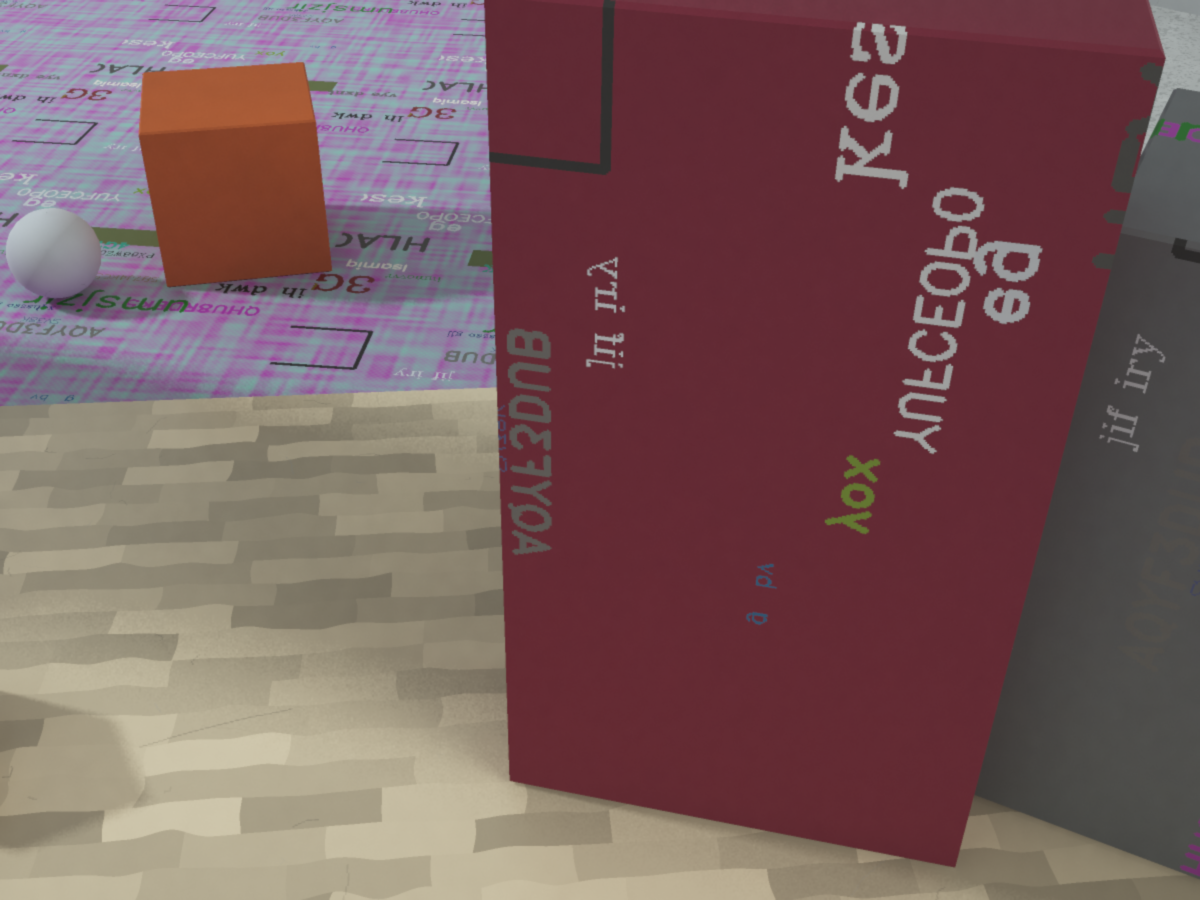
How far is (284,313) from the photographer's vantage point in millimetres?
448

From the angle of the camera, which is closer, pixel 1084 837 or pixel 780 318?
pixel 780 318

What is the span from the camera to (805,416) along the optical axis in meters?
0.220

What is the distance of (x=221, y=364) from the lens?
1.385 ft

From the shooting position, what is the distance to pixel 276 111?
0.445m

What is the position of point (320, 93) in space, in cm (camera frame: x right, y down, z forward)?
(-12.3, -15.7, 60.5)

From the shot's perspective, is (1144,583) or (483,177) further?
(483,177)

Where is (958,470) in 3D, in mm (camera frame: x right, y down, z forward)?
(57, 3, 219)

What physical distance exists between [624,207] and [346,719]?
0.483 ft

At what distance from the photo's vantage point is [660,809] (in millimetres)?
281

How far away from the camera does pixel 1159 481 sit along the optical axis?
0.230 metres

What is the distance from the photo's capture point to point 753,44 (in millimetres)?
188

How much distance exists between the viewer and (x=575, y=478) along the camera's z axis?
23.8 centimetres

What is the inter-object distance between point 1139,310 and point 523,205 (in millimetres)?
98

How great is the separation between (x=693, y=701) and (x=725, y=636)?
0.019 meters

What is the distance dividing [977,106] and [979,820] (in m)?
0.158

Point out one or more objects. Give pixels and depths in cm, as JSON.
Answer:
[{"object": "block", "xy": [234, 173], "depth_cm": 44.3}]

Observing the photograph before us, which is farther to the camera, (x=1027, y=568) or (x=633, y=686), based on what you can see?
(x=633, y=686)
